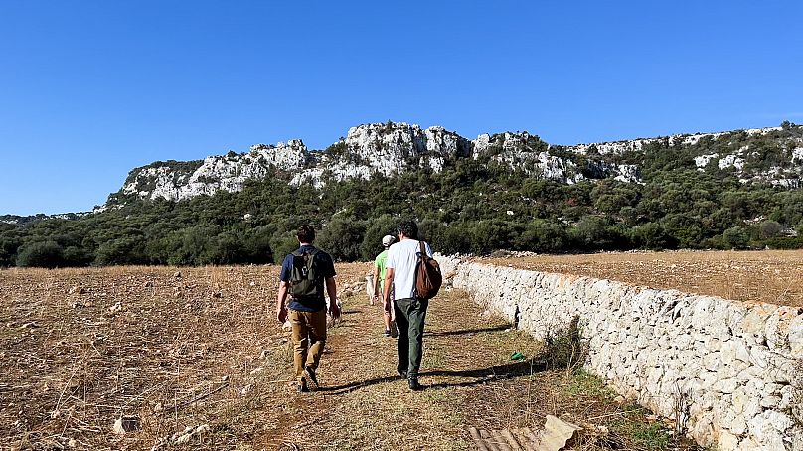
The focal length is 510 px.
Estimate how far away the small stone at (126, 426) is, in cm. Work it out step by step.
Endpoints: (112, 428), (140, 421)
Actual size ≈ 31.8 cm
Size in pixels = √((140 - 112)² + (428 - 421)²) = 29 px
Depth = focal length × actual size / size in pixels = 510 × 31.8 / 29 = 559.2 cm
